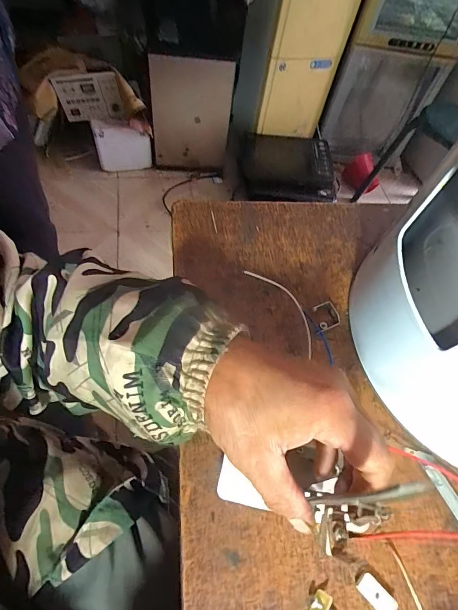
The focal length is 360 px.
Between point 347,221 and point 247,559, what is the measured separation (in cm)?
32.2

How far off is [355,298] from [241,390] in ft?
0.592

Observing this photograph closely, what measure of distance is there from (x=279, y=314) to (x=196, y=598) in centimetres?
21.9

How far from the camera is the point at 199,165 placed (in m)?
1.387

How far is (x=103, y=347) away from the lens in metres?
0.227

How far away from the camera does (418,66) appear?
3.923ft

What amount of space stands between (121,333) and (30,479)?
300mm

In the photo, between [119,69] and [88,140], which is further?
[88,140]

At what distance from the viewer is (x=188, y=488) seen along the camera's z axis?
0.264 m

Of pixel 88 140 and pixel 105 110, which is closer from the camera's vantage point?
pixel 105 110

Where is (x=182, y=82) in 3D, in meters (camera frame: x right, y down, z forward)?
(-0.133, -0.636, 1.032)

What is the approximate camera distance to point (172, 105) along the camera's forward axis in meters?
1.131

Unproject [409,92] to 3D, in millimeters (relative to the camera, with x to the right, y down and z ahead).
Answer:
(685, -808, 1368)

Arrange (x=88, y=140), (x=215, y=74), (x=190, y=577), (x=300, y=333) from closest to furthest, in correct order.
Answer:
(x=190, y=577) → (x=300, y=333) → (x=215, y=74) → (x=88, y=140)

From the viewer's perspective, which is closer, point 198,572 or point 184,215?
point 198,572

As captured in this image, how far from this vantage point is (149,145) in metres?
1.294

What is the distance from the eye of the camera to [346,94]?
1.332 meters

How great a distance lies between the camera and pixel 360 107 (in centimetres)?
140.8

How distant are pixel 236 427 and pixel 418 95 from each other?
5.113 feet

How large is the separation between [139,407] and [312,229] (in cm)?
25.6

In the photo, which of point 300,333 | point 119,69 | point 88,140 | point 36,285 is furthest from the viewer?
point 88,140

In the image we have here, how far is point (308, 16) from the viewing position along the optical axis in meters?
0.973

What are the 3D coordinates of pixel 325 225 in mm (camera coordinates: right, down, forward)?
(104, -85, 387)
